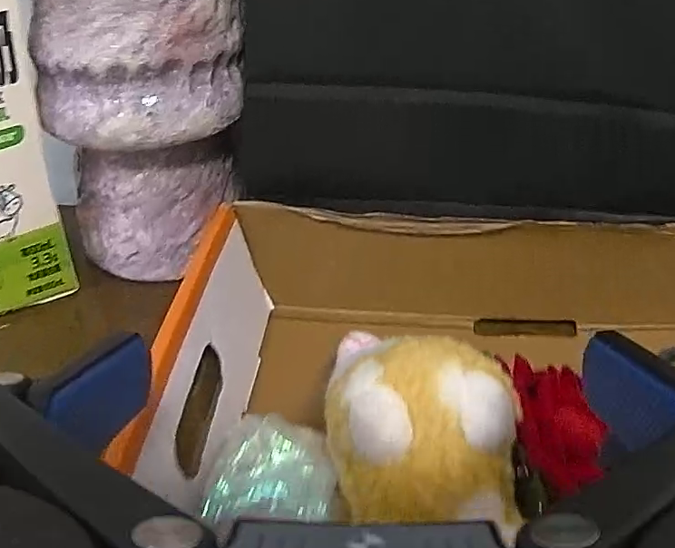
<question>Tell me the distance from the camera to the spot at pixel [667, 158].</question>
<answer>32.6 centimeters</answer>
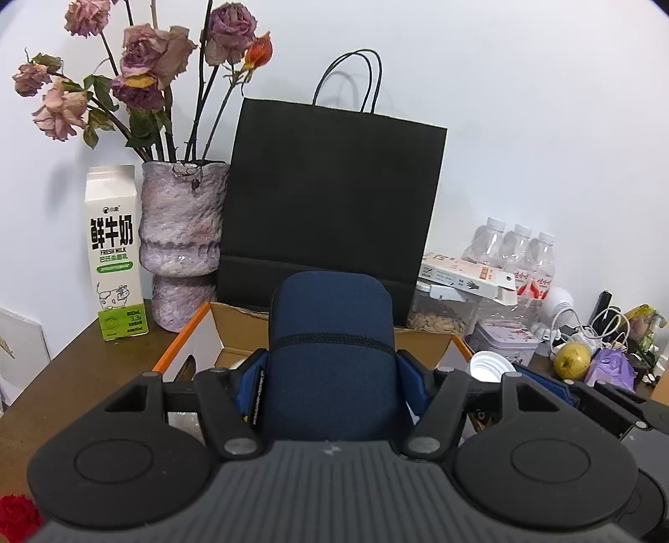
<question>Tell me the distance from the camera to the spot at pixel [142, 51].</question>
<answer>19.0 centimeters</answer>
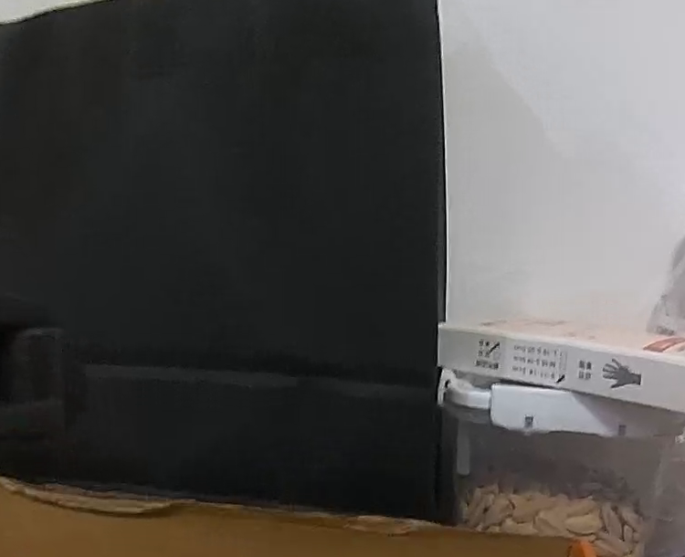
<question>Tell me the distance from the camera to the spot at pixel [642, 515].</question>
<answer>28.3 centimeters</answer>
